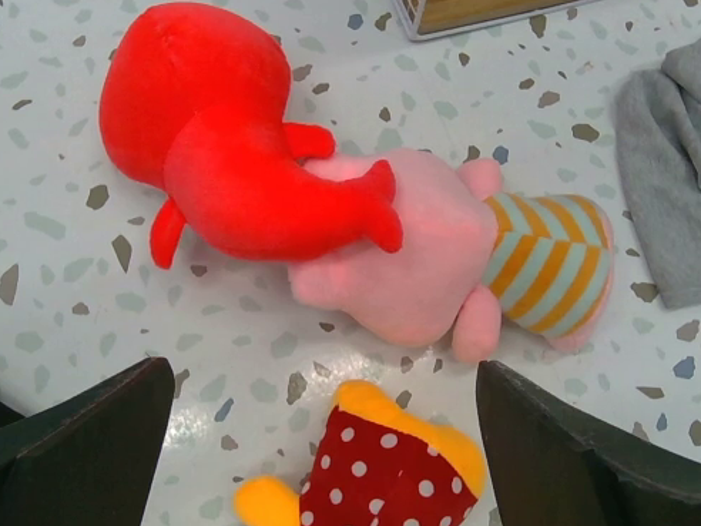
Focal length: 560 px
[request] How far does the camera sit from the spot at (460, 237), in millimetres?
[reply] 298 mm
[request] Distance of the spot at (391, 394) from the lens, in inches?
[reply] 13.8 in
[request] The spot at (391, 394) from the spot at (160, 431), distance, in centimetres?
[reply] 22.9 cm
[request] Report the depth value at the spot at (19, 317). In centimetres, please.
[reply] 35.2 cm
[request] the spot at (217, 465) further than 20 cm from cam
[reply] Yes
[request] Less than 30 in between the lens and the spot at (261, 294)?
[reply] Yes
